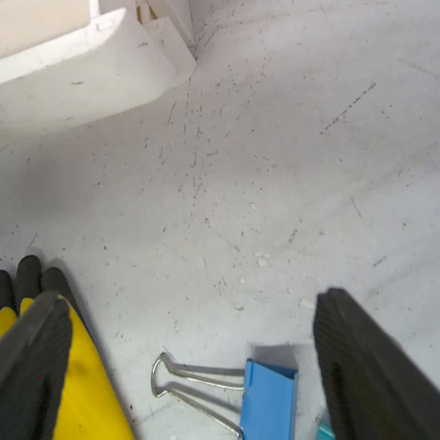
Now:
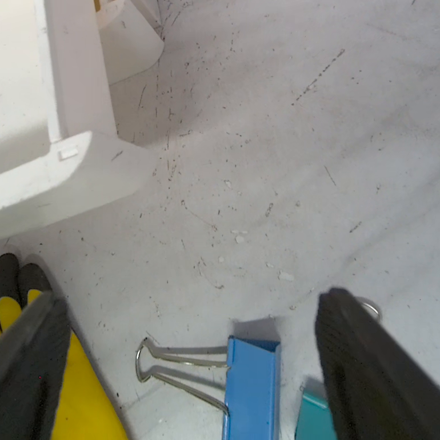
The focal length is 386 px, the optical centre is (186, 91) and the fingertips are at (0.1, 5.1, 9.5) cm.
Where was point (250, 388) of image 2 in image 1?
[265, 413]
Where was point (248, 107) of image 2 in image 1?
[276, 131]
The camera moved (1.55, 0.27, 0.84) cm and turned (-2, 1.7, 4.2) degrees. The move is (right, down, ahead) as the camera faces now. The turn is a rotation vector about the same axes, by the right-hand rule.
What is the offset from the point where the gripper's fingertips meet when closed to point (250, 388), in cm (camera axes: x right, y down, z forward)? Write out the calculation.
Same point in image 1: (265, 413)
Lens distortion: small
Without the rotation = (265, 413) rotated by (2, -1.7, -4.2) degrees = (273, 383)
Shift in x = 273 - 250 = 23 px
Pixels from centre = 273 - 186 = 87 px
Depth = (focal length * move right - pixels from centre * move ahead) / shift = (386 * 1.55 - 87 * 0.84) / 23 = (598.3 - 73.08) / 23 = 525.22 / 23 = 22.8 cm
Right of the camera: about 3.8 cm
Down from the camera: about 16.4 cm
Offset = (right, down, depth) - fingertips = (3.8, 16.4, 22.8) - (0.1, 5.1, 9.5) = (3.7, 11.3, 13.3) cm
Would closing now pinch that exact spot? no
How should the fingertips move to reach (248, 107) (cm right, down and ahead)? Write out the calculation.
Same point in image 1: (276, 131)
Lens distortion: small
Without the rotation = (276, 131) rotated by (2, -1.7, -4.2) degrees = (266, 111)
Shift in x = 266 - 248 = 18 px
Pixels from centre = 266 - 186 = 80 px
Depth = (focal length * move right - pixels from centre * move ahead) / shift = (386 * 1.55 - 80 * 0.84) / 18 = (598.3 - 67.2) / 18 = 531.1 / 18 = 29.5 cm
Right of the camera = (x - centre x) * depth / focal length = (248 - 186) * 29.5 / 386 = 4.7 cm
Down from the camera = (y - centre y) * depth / focal length = (107 - 91) * 29.5 / 386 = 1.2 cm
Offset = (right, down, depth) - fingertips = (4.7, 1.2, 29.5) - (0.1, 5.1, 9.5) = (4.6, -3.9, 20.0) cm
Would closing now pinch that exact spot? no
